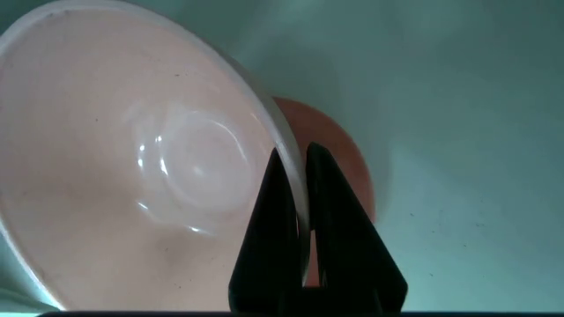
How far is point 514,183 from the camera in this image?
157 mm

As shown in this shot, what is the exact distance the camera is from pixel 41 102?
0.448 ft

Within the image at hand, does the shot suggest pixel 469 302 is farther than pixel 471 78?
No

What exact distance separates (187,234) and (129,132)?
69mm

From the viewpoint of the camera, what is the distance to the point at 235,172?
159 millimetres

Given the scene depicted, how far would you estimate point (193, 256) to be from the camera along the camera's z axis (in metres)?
0.169

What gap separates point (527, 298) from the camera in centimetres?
13.5

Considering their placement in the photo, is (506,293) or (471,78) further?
(471,78)

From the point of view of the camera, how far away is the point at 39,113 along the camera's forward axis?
13.9 centimetres

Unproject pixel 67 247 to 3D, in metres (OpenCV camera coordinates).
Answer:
(-0.114, 0.047, 0.152)

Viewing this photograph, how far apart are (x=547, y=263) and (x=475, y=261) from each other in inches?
1.22

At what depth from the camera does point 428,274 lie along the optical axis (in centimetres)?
14.9

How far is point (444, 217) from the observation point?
157 millimetres

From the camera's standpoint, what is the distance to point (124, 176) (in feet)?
0.557

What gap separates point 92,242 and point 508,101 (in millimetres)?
261

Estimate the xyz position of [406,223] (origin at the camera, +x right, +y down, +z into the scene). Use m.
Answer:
(0.072, 0.036, 0.161)

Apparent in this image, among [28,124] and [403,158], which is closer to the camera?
[28,124]

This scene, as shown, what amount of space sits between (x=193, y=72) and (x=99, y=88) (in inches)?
2.03

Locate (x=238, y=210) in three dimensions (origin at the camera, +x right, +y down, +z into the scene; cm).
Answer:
(-2.4, 2.9, 16.5)

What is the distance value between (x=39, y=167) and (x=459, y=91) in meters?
0.252

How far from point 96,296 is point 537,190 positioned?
24.2 centimetres
